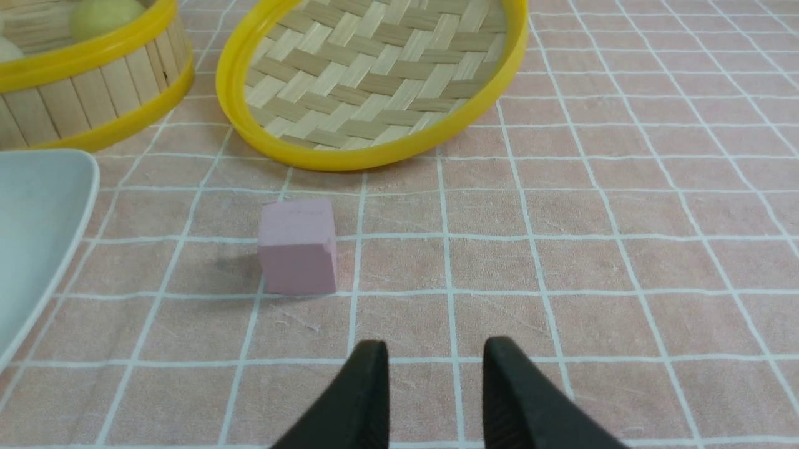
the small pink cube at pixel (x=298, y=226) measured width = 36 mm
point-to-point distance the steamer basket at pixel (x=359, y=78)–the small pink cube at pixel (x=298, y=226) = 187 mm
